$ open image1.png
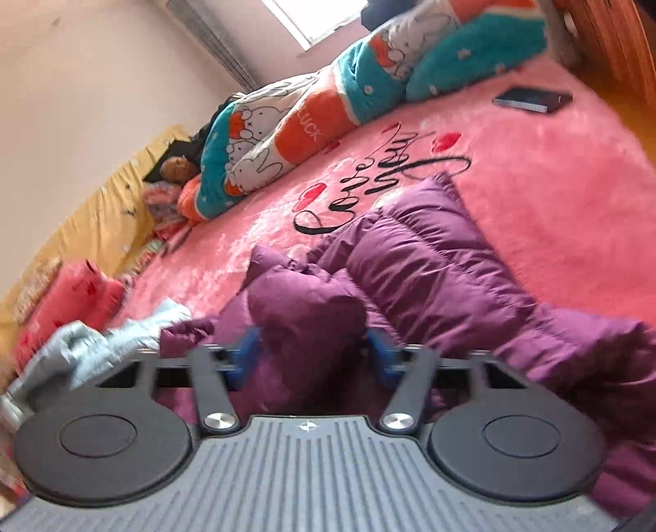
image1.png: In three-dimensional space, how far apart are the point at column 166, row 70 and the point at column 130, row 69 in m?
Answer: 0.3 meters
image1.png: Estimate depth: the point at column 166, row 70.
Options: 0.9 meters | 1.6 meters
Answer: 1.6 meters
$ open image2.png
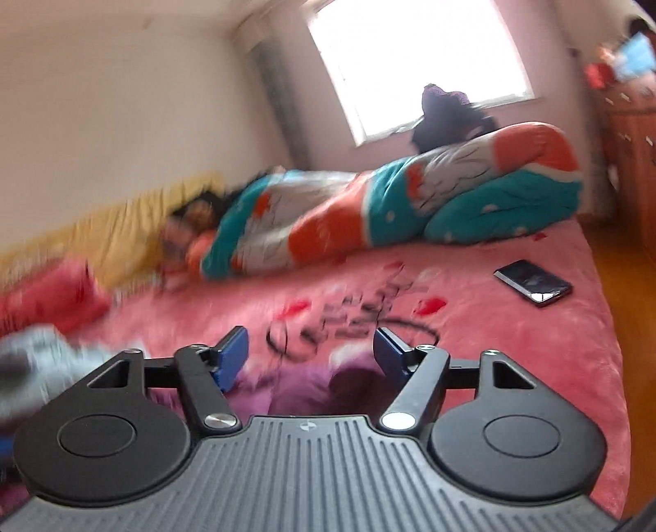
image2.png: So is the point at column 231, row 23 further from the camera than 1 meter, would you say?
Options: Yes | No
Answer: Yes
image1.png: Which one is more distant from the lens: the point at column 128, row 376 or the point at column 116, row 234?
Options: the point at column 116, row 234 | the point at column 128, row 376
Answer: the point at column 116, row 234
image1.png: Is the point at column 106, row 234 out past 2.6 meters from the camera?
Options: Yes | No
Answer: No
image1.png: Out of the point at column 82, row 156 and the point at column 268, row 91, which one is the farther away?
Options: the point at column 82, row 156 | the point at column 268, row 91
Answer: the point at column 82, row 156
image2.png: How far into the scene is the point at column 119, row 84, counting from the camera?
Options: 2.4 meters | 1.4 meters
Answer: 1.4 meters
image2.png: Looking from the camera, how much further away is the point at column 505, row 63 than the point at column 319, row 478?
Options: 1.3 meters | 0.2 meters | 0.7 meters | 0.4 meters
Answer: 1.3 meters
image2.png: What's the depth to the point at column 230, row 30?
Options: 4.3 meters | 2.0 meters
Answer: 2.0 meters
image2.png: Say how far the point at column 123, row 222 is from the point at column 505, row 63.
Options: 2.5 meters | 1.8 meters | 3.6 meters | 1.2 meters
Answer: 2.5 meters
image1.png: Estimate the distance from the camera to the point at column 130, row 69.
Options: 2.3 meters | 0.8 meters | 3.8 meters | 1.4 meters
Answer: 1.4 meters
